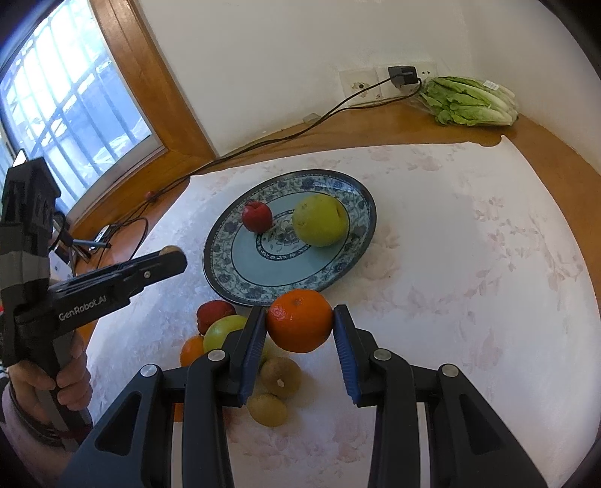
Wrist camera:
<question>Which lies at the greater depth: the orange at pixel (299, 319) or the surface at (359, 203)? Format: JSON</question>
<answer>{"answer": "surface at (359, 203)"}</answer>
<question>At which pixel can you see a red apple, and how far away, in cm? Format: JSON</question>
<answer>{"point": [257, 217], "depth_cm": 22.5}</answer>
<question>At which pixel can you see the cloth, and how far away, in cm? Format: JSON</question>
<answer>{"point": [469, 282], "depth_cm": 13.9}</answer>
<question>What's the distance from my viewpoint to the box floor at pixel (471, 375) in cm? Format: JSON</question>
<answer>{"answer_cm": null}</answer>
